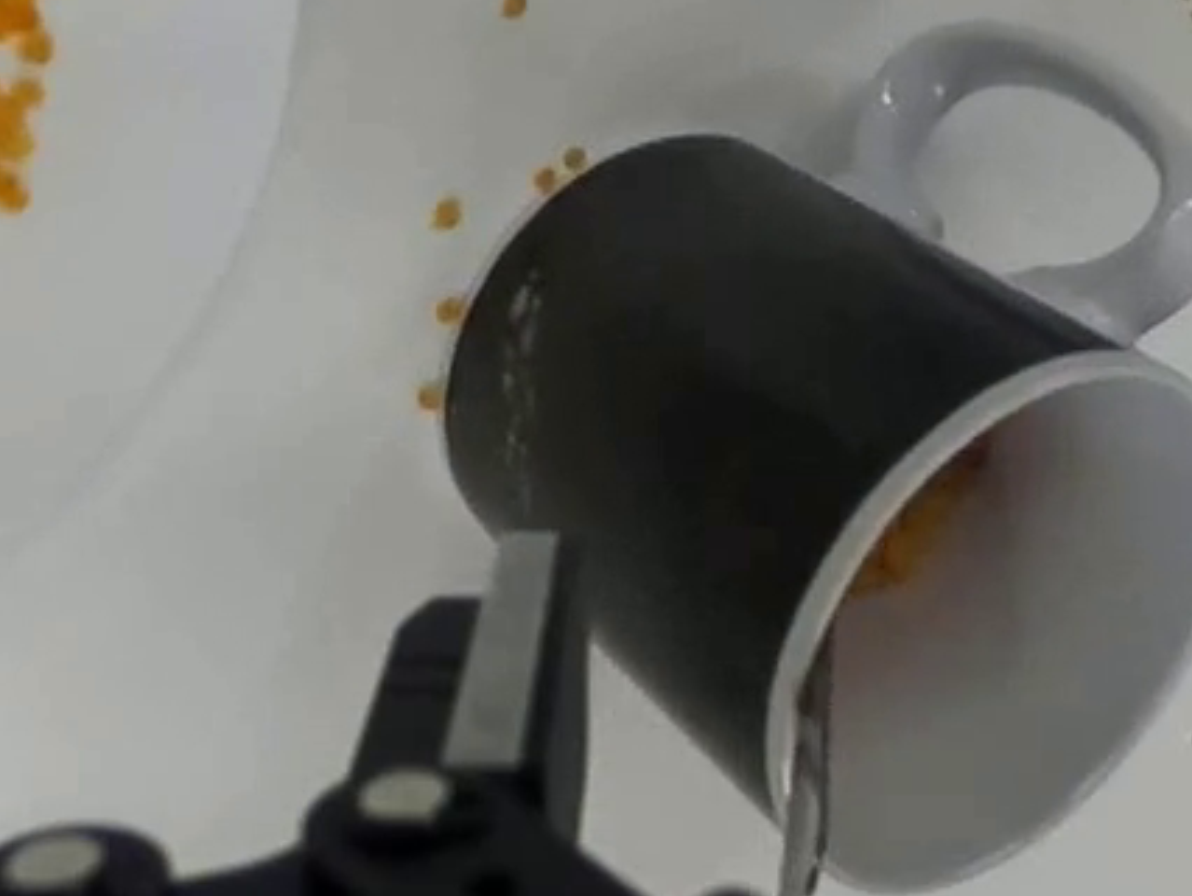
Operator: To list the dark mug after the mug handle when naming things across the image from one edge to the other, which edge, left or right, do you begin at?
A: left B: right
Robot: B
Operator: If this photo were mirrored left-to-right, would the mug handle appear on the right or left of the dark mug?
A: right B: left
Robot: B
